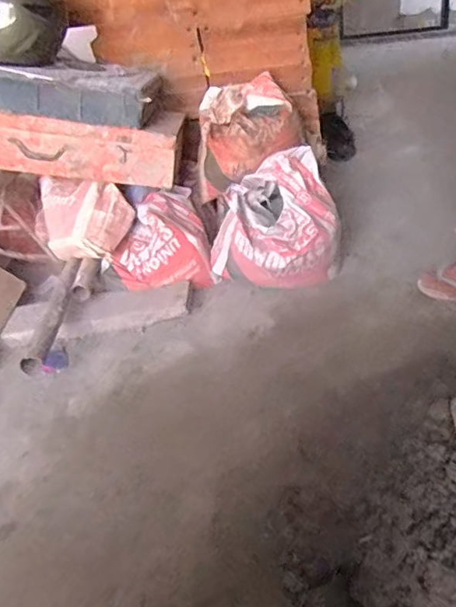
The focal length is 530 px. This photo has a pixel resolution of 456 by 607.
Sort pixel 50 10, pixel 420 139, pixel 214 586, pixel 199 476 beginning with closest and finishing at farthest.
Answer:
pixel 214 586 < pixel 199 476 < pixel 50 10 < pixel 420 139

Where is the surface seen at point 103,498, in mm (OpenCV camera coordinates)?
(-226, 352, 1075)

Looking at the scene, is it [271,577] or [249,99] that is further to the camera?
[249,99]

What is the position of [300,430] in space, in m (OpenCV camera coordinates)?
(0.148, 0.247, 1.096)

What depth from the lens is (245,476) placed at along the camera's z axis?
1043 millimetres

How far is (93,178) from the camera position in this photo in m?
1.43

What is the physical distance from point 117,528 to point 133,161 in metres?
0.86

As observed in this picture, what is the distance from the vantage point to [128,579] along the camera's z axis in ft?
3.14

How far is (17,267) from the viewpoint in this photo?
1628 millimetres

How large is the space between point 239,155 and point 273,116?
14.3 centimetres

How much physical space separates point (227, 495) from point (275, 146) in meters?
0.89

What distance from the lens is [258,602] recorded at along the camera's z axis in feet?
2.88

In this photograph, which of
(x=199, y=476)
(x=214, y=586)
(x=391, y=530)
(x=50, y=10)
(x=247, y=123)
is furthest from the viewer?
(x=247, y=123)

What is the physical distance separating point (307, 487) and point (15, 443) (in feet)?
2.04

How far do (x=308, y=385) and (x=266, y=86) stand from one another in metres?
0.87

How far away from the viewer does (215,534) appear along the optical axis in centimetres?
97.6

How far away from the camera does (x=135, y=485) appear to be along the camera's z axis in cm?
108.5

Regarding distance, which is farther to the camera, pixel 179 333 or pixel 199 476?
pixel 179 333

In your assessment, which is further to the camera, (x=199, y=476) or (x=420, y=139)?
(x=420, y=139)

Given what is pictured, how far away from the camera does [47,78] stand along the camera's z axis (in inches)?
49.81

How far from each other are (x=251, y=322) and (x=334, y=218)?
34.2 cm

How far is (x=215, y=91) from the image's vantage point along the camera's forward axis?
5.006ft

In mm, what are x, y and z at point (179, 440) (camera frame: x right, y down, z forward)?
(-94, 269, 1143)
